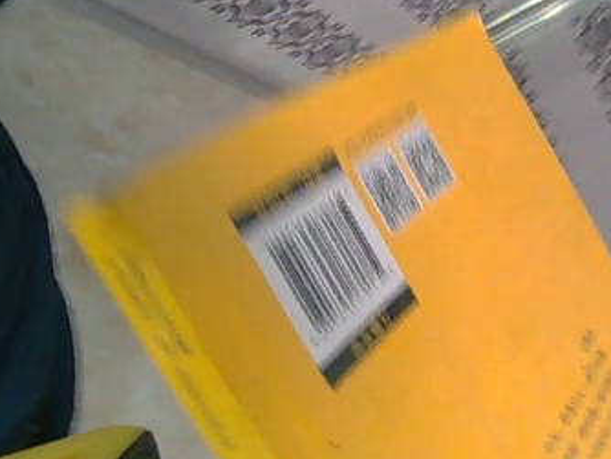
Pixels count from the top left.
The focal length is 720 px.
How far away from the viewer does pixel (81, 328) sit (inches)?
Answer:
Somewhere near 19.2 in.
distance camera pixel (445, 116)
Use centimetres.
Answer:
The depth is 18.3 cm.
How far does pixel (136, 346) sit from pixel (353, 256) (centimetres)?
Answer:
The distance is about 39.7 cm.
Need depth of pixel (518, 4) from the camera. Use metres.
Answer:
0.769 m.
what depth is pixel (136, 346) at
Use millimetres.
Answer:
About 518 mm.
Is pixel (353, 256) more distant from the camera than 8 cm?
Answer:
yep
